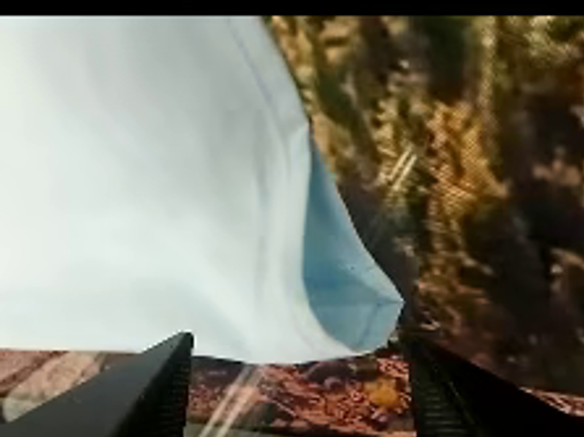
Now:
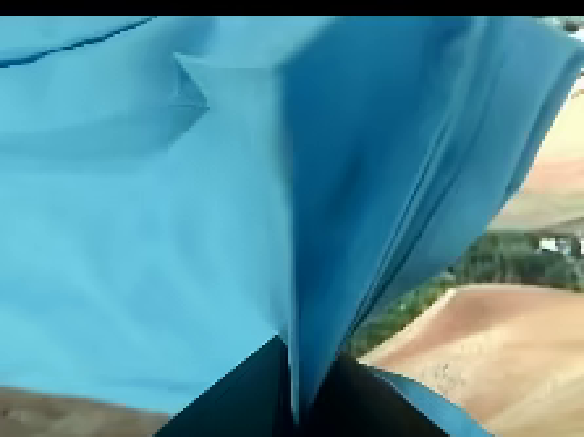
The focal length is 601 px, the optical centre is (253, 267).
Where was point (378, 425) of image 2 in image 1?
on the gripper
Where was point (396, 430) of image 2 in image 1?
on the gripper
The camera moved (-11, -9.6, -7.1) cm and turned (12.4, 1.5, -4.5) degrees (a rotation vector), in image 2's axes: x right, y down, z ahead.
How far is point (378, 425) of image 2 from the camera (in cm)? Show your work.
Match in image 1: it moves with the camera, so can't triangulate
Estimated depth ≈ 11.4 cm
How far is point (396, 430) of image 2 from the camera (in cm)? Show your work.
Match in image 1: it moves with the camera, so can't triangulate
Estimated depth ≈ 11.2 cm
